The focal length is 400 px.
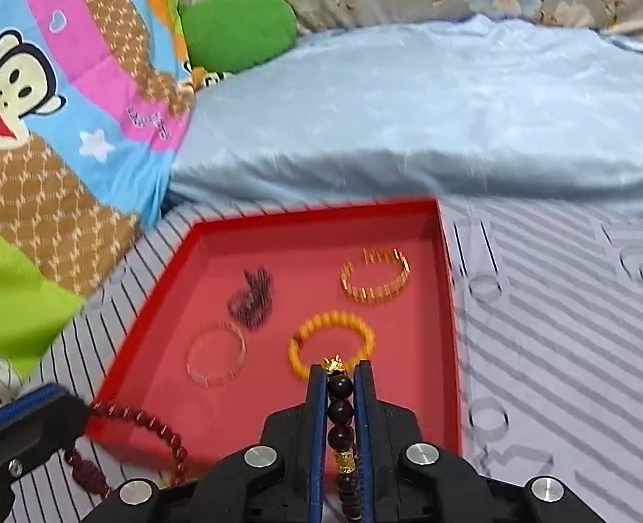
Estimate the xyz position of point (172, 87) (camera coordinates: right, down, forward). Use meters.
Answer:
(-0.305, -0.355, 0.729)

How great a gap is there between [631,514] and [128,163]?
712 mm

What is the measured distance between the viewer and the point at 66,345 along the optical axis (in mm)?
369

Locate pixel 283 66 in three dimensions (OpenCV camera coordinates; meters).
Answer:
(-0.099, -0.483, 0.917)

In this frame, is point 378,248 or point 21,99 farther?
point 21,99

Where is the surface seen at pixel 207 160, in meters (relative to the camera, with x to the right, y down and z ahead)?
(-0.164, -0.145, 0.551)

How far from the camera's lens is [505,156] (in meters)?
0.417

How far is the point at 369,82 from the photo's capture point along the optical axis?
68.2cm

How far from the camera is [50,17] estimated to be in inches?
19.05

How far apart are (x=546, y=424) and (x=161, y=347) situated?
0.305 m

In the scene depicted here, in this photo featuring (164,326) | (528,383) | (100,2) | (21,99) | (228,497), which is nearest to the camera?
(228,497)

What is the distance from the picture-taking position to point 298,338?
1.013ft

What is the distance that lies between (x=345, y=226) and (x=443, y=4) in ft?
3.159

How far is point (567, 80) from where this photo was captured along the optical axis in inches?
23.10

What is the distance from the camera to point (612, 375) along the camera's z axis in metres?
0.219

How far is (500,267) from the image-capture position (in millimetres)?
324

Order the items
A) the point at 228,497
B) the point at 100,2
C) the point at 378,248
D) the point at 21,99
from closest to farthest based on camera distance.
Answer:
1. the point at 228,497
2. the point at 378,248
3. the point at 21,99
4. the point at 100,2

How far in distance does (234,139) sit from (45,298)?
1.149 ft

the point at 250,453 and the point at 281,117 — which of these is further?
the point at 281,117

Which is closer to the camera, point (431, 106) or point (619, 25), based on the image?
point (431, 106)

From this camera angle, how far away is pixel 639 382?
0.679 feet

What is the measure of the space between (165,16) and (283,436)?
3.371ft

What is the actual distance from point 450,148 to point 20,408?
0.459m
